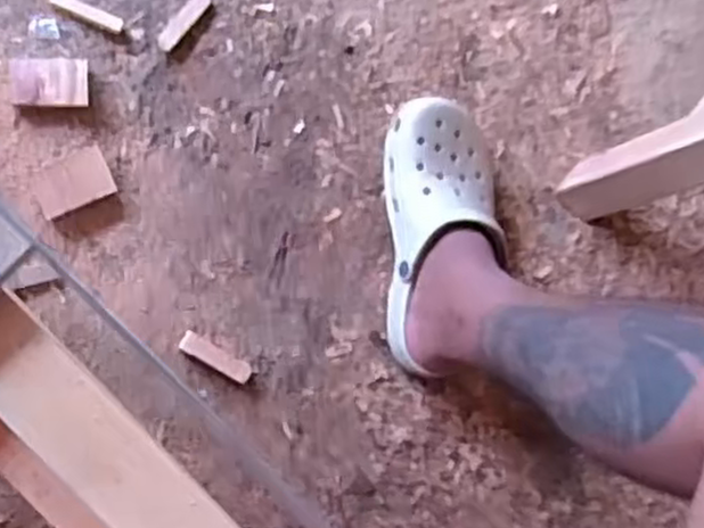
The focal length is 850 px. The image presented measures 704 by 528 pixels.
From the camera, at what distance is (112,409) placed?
42.7 centimetres

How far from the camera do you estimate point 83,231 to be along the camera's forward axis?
2.668 feet

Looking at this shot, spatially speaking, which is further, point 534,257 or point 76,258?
point 534,257

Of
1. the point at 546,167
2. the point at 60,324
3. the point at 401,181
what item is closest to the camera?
the point at 60,324

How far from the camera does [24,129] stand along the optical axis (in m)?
0.809

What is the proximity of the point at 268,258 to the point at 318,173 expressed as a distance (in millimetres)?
104

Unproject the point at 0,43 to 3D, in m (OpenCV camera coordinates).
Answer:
(-0.348, -0.220, 0.810)

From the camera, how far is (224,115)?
88.0cm

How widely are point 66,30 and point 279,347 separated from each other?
386 mm

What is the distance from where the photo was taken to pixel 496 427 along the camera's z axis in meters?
0.930

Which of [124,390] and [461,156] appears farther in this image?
[461,156]

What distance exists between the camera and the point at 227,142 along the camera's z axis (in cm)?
87.6

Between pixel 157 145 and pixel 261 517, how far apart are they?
1.275 ft

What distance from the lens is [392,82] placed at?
93.3cm

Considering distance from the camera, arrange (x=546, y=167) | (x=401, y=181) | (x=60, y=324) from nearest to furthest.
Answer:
(x=60, y=324) → (x=401, y=181) → (x=546, y=167)

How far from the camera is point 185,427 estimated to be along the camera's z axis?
816 millimetres

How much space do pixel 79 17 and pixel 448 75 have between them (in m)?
0.391

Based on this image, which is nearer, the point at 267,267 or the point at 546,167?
the point at 267,267

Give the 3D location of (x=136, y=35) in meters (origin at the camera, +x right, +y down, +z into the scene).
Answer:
(-0.221, -0.233, 0.857)

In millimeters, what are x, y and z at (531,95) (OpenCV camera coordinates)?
(185, -180, 980)

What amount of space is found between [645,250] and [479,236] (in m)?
0.251

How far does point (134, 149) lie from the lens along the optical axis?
0.842 metres

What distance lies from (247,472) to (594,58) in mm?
585
